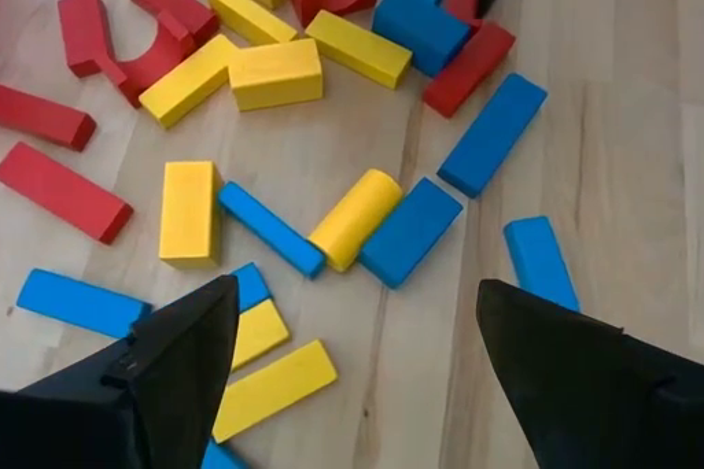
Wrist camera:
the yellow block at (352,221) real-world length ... 6.0 cm
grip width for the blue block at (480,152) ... 2.9 cm
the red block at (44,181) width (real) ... 2.8 cm
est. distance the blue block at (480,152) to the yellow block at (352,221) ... 10.0 cm
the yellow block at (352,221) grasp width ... 2.6 cm
